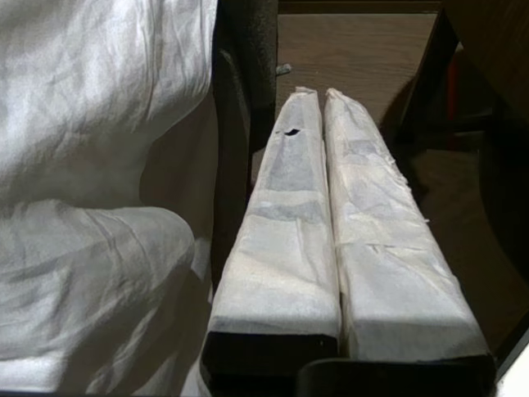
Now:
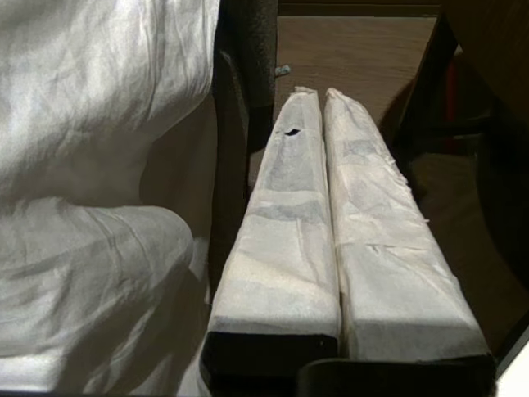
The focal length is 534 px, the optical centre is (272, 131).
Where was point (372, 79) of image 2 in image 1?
[373, 77]
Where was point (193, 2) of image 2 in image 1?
[191, 2]
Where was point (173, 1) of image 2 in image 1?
[170, 1]
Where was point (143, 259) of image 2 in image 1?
[144, 261]
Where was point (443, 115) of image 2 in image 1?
[445, 112]
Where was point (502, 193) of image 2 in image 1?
[505, 189]
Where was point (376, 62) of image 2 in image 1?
[377, 59]
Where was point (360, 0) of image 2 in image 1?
out of view
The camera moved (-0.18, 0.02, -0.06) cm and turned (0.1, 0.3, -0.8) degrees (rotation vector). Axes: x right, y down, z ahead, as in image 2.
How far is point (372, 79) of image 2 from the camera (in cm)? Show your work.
Match in image 1: (373, 77)
Lens distortion: small
With the camera's turn undone = (373, 77) rotated by (-0.1, -0.3, 0.8) degrees = (371, 79)
Disparity in x = 371 - 372 = -1 px, too small to triangulate
Estimated depth ≈ 97.8 cm
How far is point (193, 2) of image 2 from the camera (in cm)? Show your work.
Match in image 1: (191, 2)
Lens distortion: small
With the camera's turn undone = (191, 2) rotated by (-0.1, -0.3, 0.8) degrees = (190, 2)
Disparity in x = 190 - 193 = -3 px, too small to triangulate
Estimated depth ≈ 23.7 cm
